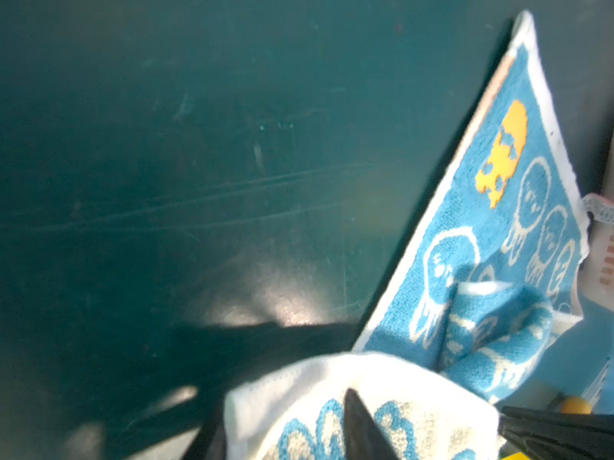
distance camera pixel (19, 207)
5.6 centimetres
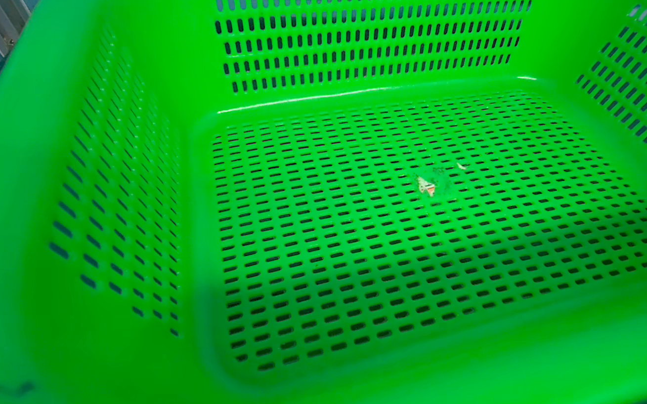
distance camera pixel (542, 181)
22.8 centimetres
